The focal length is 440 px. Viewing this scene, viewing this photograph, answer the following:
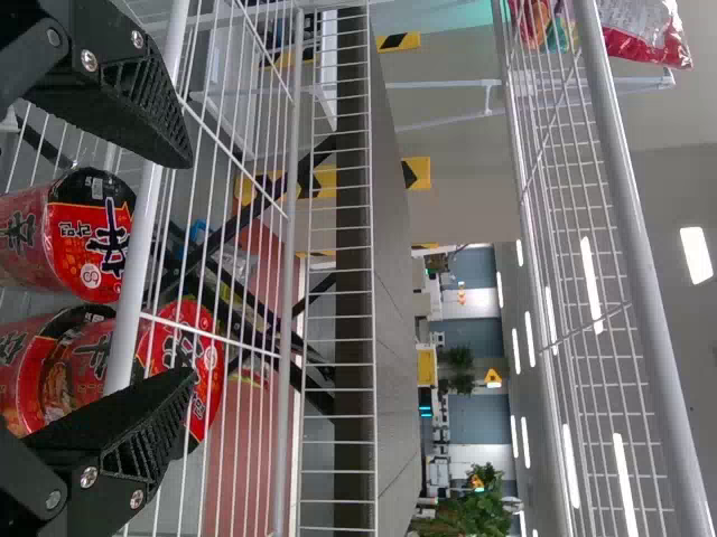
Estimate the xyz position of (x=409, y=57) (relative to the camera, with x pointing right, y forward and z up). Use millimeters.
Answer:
(189, 1814, 864)

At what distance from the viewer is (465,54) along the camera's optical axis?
1757 mm

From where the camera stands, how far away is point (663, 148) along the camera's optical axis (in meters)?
1.491

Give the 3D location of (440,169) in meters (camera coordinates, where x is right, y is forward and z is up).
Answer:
(0.287, 1.644, 0.360)

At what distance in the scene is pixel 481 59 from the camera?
1.734 m

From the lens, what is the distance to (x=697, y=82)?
5.039 feet

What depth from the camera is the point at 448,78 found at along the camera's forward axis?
1744 millimetres

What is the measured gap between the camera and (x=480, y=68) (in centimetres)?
172.4

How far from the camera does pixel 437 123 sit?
5.226 feet

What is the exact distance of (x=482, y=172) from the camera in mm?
1618

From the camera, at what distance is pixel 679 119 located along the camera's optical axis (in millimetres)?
1512
